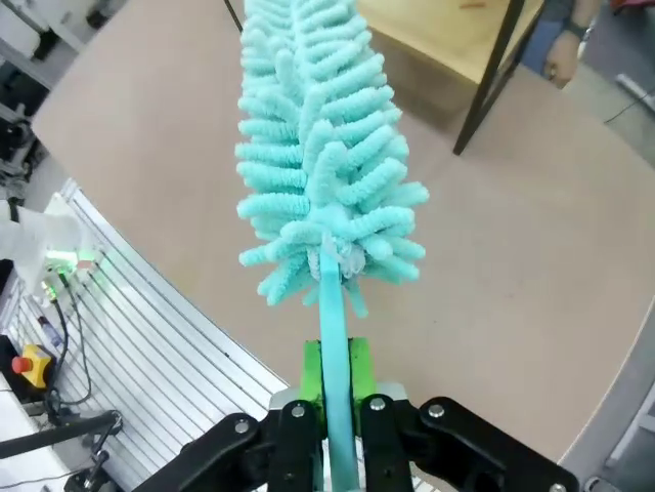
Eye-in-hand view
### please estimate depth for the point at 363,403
10.6 cm, roughly.

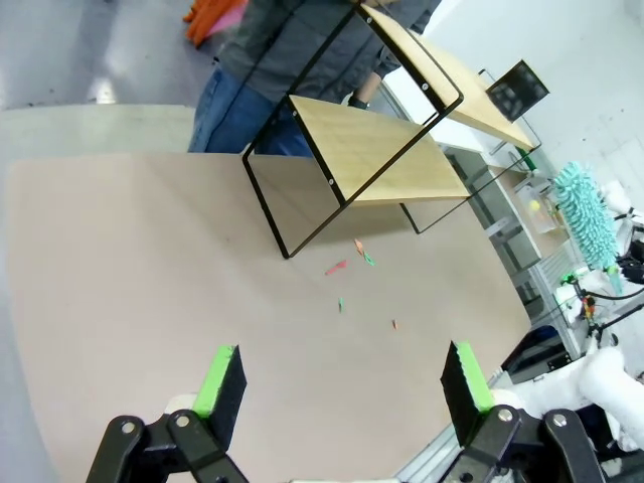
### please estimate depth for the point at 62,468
26.2 cm, roughly.

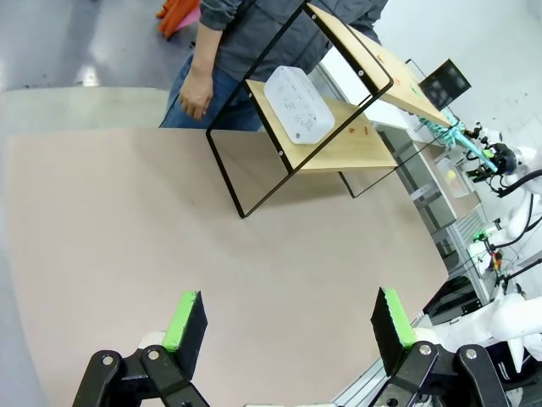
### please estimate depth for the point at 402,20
239.4 cm, roughly.

